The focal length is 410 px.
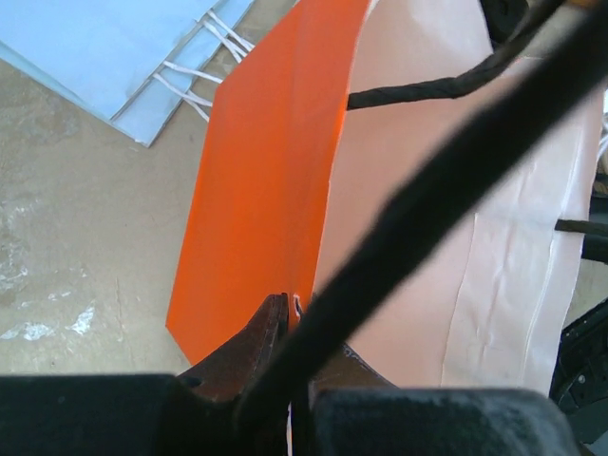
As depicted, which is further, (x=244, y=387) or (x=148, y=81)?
(x=148, y=81)

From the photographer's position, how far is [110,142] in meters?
0.381

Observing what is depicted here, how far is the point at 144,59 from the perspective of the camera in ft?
1.256

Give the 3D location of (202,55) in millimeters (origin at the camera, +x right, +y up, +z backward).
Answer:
(-99, 170, -404)

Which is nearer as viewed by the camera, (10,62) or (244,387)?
(244,387)

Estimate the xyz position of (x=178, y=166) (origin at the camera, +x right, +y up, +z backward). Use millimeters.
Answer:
(-120, 59, -394)

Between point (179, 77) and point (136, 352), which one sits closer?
point (136, 352)

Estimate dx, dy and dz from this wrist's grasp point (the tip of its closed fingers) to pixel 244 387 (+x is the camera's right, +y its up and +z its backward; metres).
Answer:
(-0.007, -0.001, 0.078)

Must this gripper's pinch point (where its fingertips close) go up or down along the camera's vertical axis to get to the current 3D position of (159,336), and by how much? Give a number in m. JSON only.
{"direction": "down", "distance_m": 0.072}

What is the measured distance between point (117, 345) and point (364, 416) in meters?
0.379

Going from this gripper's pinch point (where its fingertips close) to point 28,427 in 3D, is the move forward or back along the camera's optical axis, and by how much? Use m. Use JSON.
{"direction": "back", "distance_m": 0.116}

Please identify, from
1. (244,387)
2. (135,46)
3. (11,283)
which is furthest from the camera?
(135,46)

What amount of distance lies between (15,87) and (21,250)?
0.145 m

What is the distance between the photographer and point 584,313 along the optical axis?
1.648 feet

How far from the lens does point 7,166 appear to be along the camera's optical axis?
1.169 feet

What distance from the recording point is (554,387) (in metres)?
0.463

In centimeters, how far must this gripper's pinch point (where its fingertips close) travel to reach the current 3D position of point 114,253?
27.7

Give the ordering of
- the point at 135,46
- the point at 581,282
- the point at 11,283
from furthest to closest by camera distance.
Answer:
the point at 581,282, the point at 135,46, the point at 11,283

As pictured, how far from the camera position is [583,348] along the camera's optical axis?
1.576ft

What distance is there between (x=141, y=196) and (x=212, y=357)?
32.7 cm

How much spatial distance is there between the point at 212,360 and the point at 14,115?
38.5 centimetres

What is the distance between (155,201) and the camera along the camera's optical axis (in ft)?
1.261

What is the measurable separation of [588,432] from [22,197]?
2.131 feet

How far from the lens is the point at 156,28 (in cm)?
39.0

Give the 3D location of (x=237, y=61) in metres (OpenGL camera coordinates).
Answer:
(-0.068, 0.170, -0.420)

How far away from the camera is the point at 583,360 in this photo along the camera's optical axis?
1.566ft

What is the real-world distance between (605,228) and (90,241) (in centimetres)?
43.1
